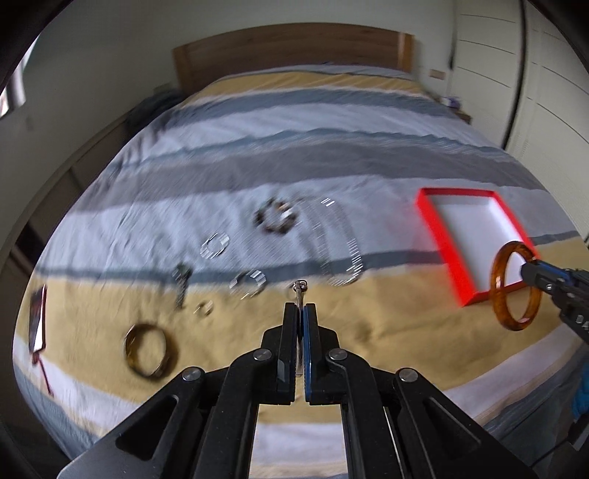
Input: Distance of pixel x=256, y=207 from camera < 75 centimetres? Return JSON.
Output: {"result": true}
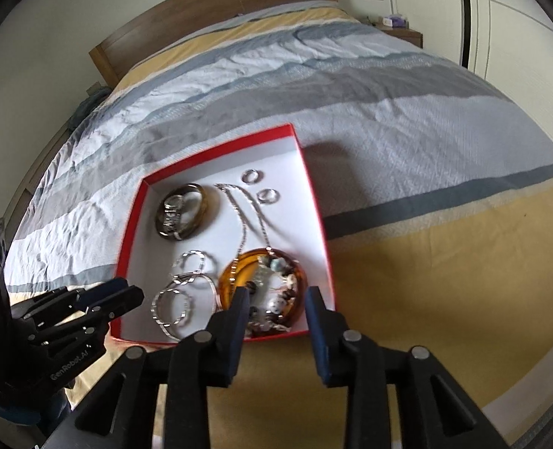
Input: Distance of pixel x=319, y=238 from camera < 50 centimetres? Return JSON.
Output: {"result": true}
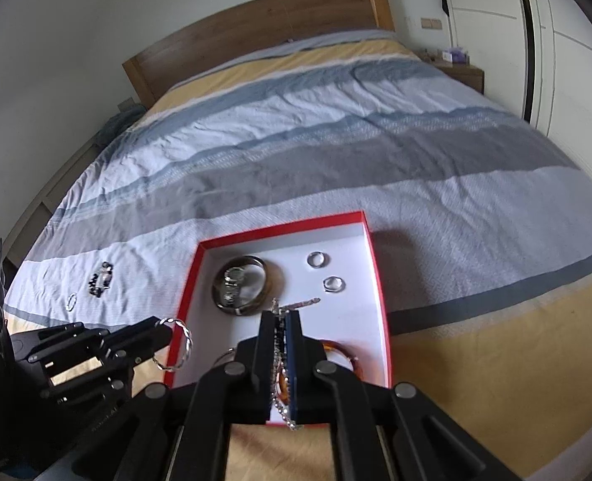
Input: Distance of pixel x=273, y=32 from camera < 54 centimetres? Return JSON.
Output: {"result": false}
